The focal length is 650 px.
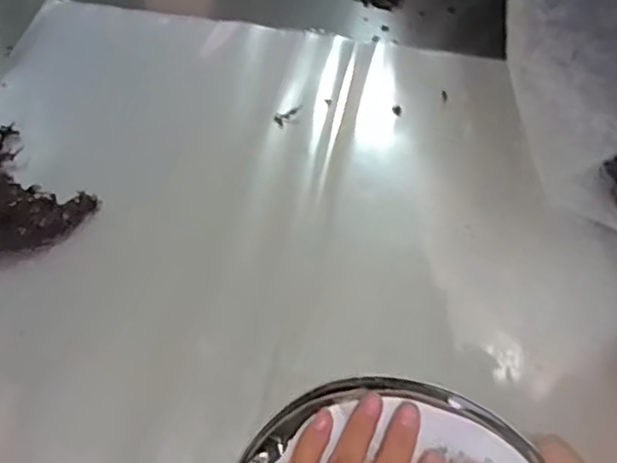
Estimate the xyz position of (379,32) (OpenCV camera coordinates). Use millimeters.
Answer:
(76, -221, 722)

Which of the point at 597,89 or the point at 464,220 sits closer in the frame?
the point at 597,89

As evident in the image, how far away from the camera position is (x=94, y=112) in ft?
1.977

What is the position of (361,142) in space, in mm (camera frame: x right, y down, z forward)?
(51, -92, 675)

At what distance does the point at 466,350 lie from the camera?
0.681m

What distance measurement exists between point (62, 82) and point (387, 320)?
40.7 cm

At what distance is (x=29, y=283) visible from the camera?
506 mm

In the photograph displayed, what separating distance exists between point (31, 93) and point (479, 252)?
472 mm

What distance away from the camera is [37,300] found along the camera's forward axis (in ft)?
1.646

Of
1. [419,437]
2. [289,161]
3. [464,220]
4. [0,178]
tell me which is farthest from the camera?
[464,220]

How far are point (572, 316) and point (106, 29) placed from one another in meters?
0.523

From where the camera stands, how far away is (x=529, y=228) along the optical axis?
0.658 metres

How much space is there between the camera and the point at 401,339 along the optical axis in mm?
694

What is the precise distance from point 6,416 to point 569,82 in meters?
0.454

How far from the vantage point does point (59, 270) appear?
51.7cm

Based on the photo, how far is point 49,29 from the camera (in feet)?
2.119

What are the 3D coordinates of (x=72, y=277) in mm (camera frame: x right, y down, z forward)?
(-194, 38, 518)

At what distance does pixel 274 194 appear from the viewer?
0.600 metres

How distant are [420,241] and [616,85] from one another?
280 mm

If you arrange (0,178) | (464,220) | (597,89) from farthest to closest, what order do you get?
(464,220)
(0,178)
(597,89)

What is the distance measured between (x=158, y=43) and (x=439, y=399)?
0.432m
